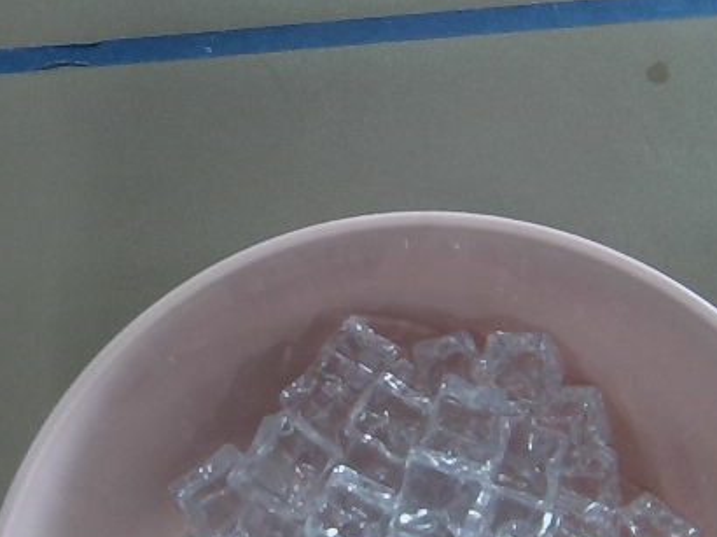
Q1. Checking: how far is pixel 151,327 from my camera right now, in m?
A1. ~0.186 m

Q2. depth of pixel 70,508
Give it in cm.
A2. ~19.7 cm

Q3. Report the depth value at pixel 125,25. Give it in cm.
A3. ~30.4 cm

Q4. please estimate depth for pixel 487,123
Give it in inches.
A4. ~11.7 in

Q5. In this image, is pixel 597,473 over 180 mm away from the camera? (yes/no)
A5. yes

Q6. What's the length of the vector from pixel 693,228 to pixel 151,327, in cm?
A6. ~19.8 cm

